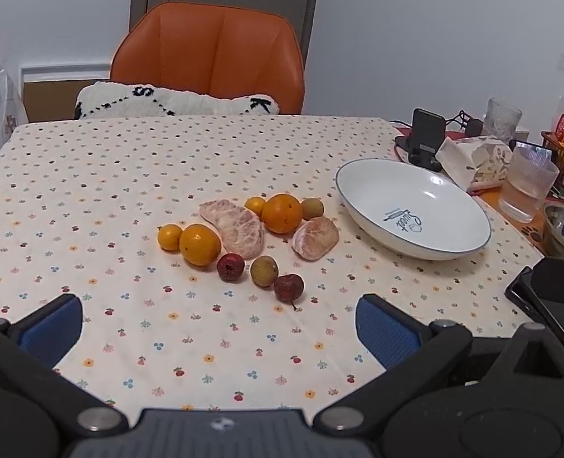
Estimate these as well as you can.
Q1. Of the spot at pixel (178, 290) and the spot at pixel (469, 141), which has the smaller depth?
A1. the spot at pixel (178, 290)

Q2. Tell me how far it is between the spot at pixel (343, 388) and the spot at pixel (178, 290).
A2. 0.161 metres

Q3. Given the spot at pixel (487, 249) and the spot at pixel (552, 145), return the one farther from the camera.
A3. the spot at pixel (552, 145)

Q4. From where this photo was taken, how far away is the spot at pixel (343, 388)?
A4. 0.299 metres

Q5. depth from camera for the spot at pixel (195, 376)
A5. 0.282 metres

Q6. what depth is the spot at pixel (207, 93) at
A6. 1.001 metres

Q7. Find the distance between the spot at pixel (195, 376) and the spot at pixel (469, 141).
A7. 0.575 metres

